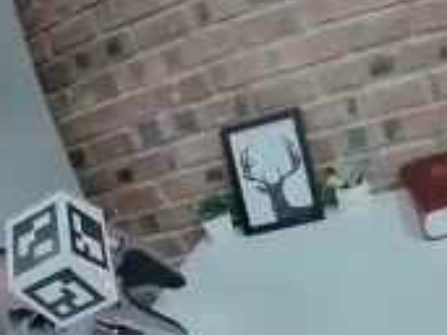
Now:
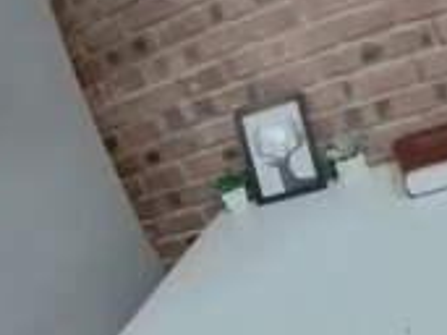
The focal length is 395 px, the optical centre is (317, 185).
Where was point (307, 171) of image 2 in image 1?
[302, 199]
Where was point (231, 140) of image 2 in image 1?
[215, 159]
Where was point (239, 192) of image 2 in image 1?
[223, 219]
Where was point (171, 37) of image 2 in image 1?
[149, 40]
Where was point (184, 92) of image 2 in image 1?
[163, 103]
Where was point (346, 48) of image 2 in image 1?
[353, 59]
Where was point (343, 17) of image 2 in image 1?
[351, 23]
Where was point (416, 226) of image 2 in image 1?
[441, 281]
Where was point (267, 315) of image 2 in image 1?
out of view
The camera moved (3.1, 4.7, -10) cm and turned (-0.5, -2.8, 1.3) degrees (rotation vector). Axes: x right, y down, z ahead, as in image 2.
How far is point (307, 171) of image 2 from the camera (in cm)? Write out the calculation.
In image 1: (302, 199)
Lens distortion: small
Without the rotation = (302, 199) rotated by (0.5, 2.8, -1.3) degrees = (322, 196)
Shift in y = 196 − 171 = 25 px
Pixels from centre = 196 − 185 = 11 px
Depth = (focal length × move down − pixels from centre × move ahead) / shift = (395 × 4.7 − 11 × (-10)) / 25 = (1856.5 − (-110)) / 25 = 1966.5 / 25 = 78.7 cm
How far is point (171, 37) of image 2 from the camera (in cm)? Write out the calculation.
In image 1: (149, 40)
Lens distortion: too large to triangulate
Depth by eye ≈ 78.0 cm
